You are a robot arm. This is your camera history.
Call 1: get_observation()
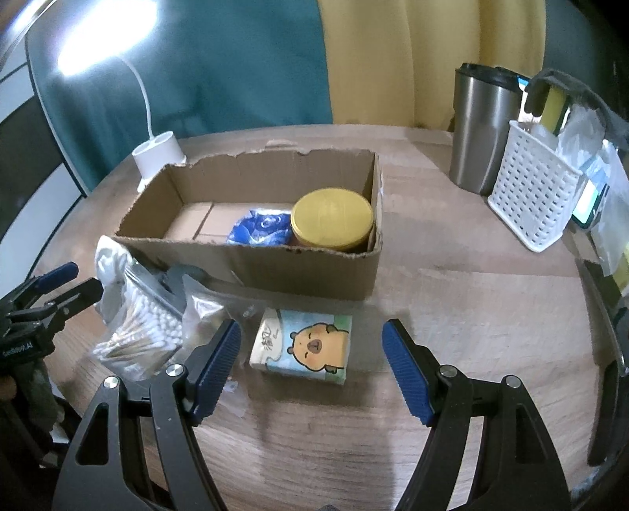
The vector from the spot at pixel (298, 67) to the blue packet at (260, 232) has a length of 34.4 cm.
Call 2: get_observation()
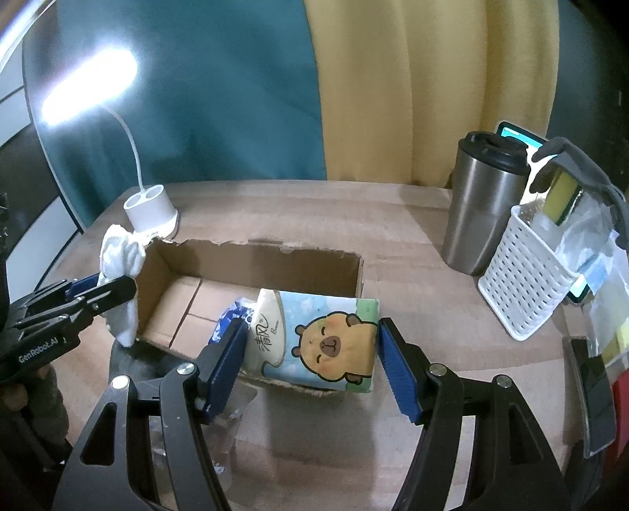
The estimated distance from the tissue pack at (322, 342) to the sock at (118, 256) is 15.2 cm.
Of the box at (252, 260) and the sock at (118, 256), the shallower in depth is the sock.
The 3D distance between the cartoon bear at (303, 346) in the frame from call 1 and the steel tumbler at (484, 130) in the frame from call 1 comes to 28.4 cm.
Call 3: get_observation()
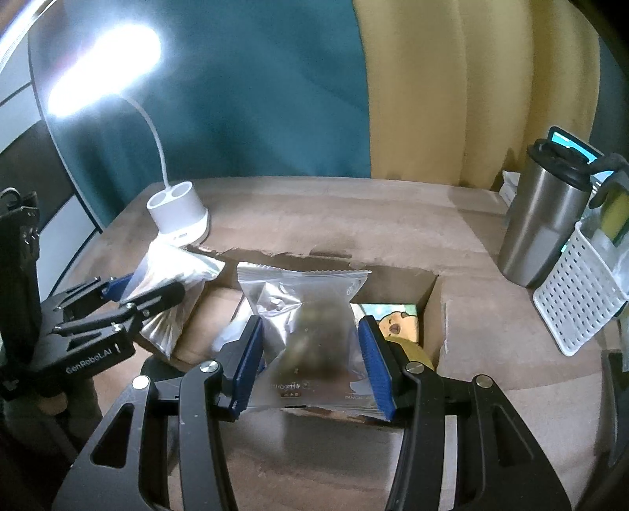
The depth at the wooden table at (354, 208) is 36.3 cm.
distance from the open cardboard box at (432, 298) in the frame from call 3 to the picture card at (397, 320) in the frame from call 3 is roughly 3.5 cm
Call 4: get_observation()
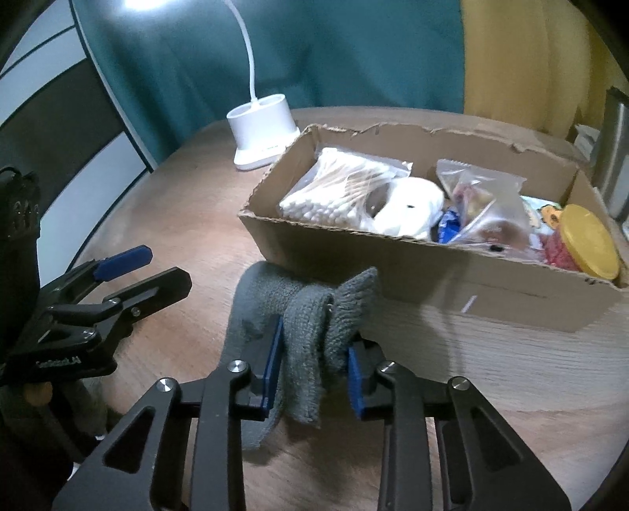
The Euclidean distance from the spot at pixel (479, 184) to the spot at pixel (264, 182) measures 14.9 cm.
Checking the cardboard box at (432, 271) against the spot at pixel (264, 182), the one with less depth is the cardboard box at (432, 271).
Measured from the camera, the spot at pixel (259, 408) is 6.2 cm away.
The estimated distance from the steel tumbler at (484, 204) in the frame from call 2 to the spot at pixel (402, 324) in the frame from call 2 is 15.2 cm.
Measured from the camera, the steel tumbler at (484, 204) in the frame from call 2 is 19.6 cm away.
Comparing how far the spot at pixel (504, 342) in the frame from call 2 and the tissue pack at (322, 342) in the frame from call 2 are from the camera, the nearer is the tissue pack at (322, 342) in the frame from call 2.
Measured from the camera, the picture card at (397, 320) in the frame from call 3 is 19.2 cm away.
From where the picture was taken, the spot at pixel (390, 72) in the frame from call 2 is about 26.2 cm away.
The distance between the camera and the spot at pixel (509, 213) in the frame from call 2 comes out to 18.3 cm.
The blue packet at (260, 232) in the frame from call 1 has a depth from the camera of 22.5 cm.
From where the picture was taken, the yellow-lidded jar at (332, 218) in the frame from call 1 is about 15.8 cm away.
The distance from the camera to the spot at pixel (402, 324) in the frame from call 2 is 23.3 cm.
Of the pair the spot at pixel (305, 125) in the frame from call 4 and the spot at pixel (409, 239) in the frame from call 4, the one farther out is the spot at pixel (305, 125) in the frame from call 4.
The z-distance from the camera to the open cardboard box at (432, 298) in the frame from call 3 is 18.2 cm.
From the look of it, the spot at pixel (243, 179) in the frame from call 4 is 29.7 cm from the camera.
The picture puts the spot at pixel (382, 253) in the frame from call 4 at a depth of 11.0 cm.
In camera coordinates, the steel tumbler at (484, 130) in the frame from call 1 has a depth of 19.2 cm.
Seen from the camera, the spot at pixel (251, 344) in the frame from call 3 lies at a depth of 9.3 cm.
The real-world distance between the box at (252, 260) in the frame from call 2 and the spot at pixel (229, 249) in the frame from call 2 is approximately 2.7 cm.
